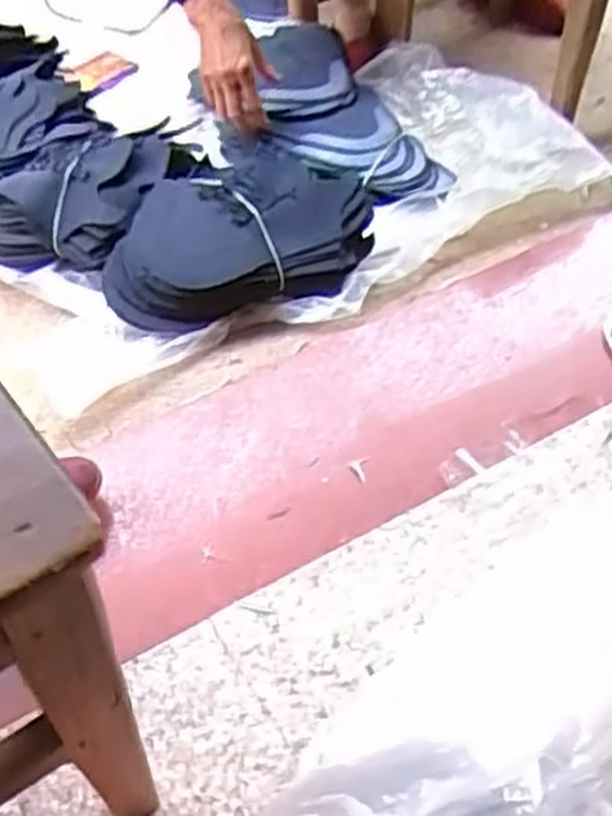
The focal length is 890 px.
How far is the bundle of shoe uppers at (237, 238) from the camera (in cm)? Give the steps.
Endpoints: (101, 270), (372, 200)
Actual size ~ 31.4 cm
Apparent size = sqrt((372 - 101)**2 + (270 - 200)**2) = 280 px
Depth = focal length * actual size / apparent size = 890 * 31.4 / 280 = 99.8 cm
